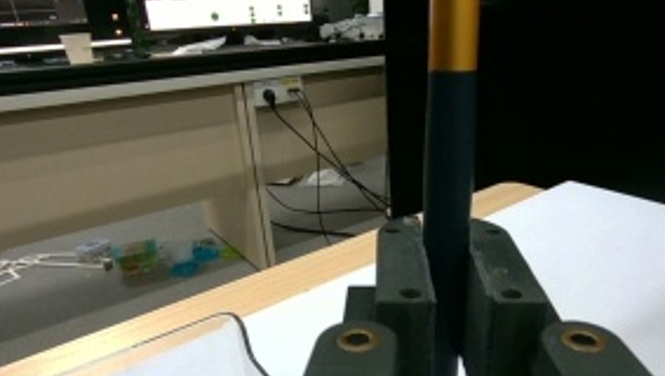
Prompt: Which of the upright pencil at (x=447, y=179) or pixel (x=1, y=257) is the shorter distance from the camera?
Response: The upright pencil at (x=447, y=179)

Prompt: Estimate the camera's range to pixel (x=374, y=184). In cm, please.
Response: ~205.7 cm

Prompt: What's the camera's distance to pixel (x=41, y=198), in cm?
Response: ~149.1 cm

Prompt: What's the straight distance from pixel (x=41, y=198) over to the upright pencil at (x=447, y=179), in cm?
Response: ~162.8 cm

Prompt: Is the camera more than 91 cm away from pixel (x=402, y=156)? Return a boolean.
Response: True

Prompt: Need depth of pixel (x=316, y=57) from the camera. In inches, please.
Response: ~54.7 in

